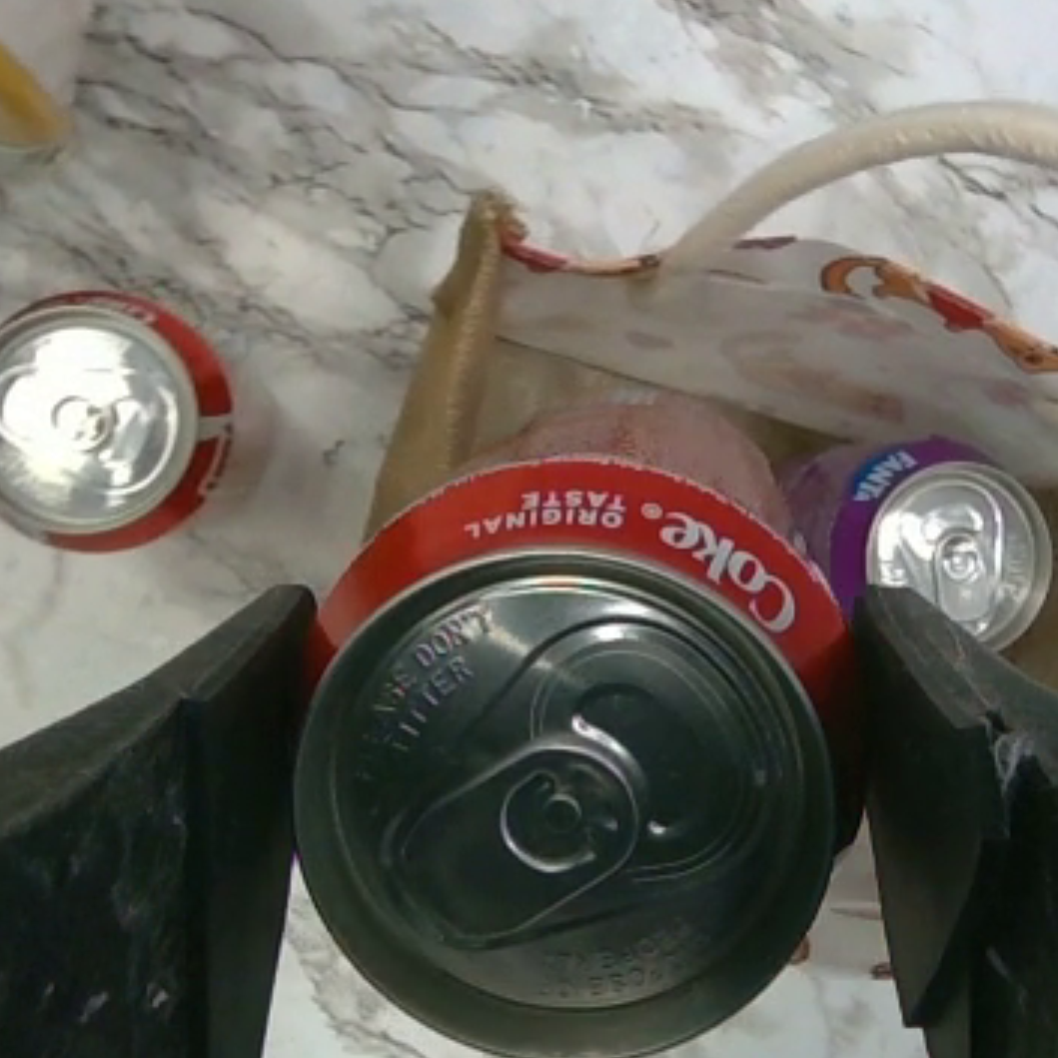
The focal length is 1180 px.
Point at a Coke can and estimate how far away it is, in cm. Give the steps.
Position in the image: (94, 394)
Edges: (94, 292), (94, 549)
Apparent size = 549 - 292 = 257 px
Real size ~ 6.2 cm
Depth = focal length * real size / apparent size = 1180 * 6.2 / 257 = 28.5 cm
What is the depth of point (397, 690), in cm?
11.6
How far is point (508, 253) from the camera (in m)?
0.258
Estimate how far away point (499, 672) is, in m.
0.116
